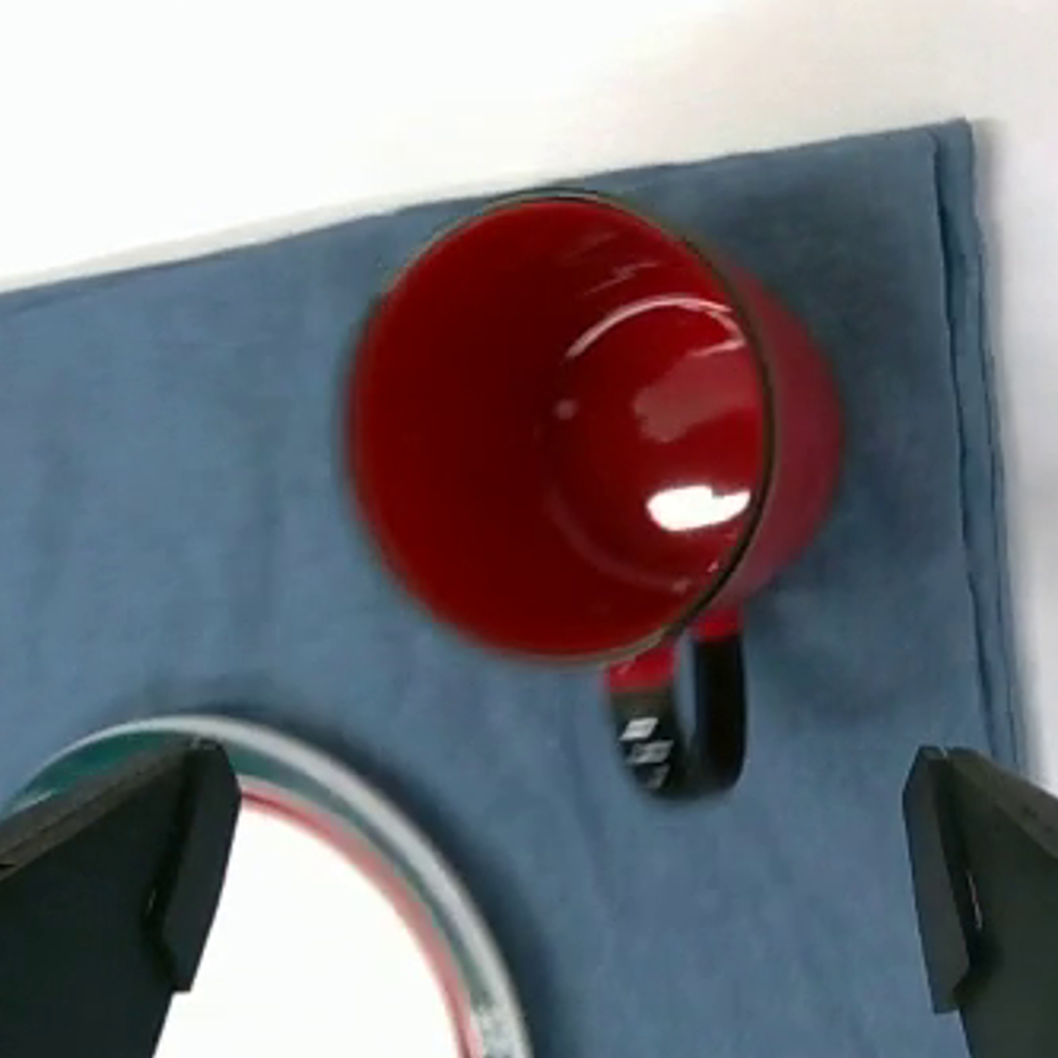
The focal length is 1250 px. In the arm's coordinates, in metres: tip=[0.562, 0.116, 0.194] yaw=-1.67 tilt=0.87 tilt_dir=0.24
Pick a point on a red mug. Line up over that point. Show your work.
Red mug: at (595, 440)
Spot straight below the gripper: (844, 654)
Offset right in the picture ≈ -0.060 m
Offset up in the picture ≈ 0.052 m
Picture right, in the arm's axes = (cos(yaw), sin(yaw)) = (cos(-1.67), sin(-1.67)) = (-0.099, -0.995)
Picture up, in the arm's axes = (-sin(yaw), cos(yaw)) = (0.995, -0.099)
Move = offset right × picture right + offset up × picture up = -0.060 × (-0.099, -0.995) + 0.052 × (0.995, -0.099) = (0.058, 0.055) m
Goal = tip + move = (0.562, 0.116) + (0.058, 0.055) = (0.620, 0.171) m
Length of the move = √(0.058² + 0.055²) = 0.080 m
Lined up to begin with (within 0.02 m)? 0.080 ≥ 0.02, so no
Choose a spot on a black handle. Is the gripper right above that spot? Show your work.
Black handle: at (671, 764)
Spot straight below the gripper: (844, 654)
Offset right in the picture ≈ -0.021 m
Offset up in the picture ≈ -0.016 m
Picture right, in the arm's axes = (cos(yaw), sin(yaw)) = (cos(-1.67), sin(-1.67)) = (-0.099, -0.995)
Picture up, in the arm's axes = (-sin(yaw), cos(yaw)) = (0.995, -0.099)
Move = offset right × picture right + offset up × picture up = -0.021 × (-0.099, -0.995) + (-0.016) × (0.995, -0.099) = (-0.014, 0.022) m
Goal = tip + move = (0.562, 0.116) + (-0.014, 0.022) = (0.548, 0.138) m
Length of the move = √((-0.014)² + 0.022²) = 0.026 m
Lined up (within 0.02 m)? 0.026 ≥ 0.02, so no
